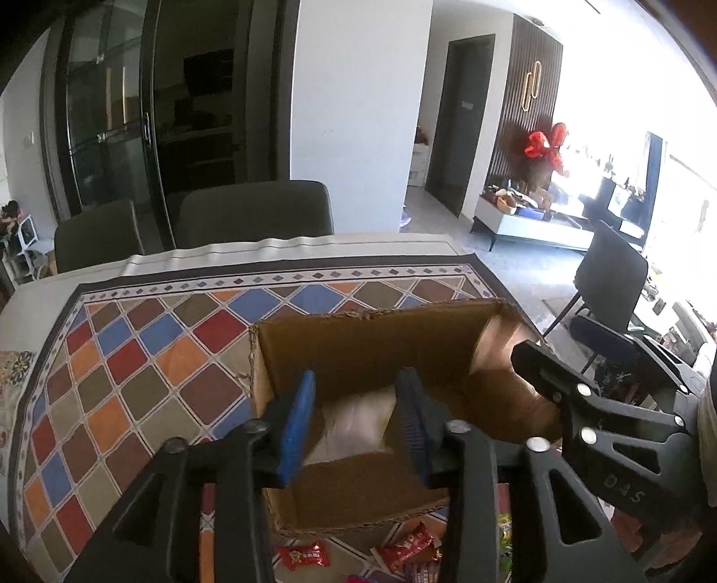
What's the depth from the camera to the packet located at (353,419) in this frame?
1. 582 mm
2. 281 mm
2. 281 mm
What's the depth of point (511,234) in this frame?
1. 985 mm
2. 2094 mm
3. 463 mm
2. 2094 mm
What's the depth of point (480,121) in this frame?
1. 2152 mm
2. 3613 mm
1. 2152 mm
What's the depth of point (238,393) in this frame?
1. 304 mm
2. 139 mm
1. 304 mm
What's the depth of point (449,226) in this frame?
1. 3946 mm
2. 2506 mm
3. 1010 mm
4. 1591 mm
2. 2506 mm
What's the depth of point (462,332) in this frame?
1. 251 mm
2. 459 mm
1. 251 mm
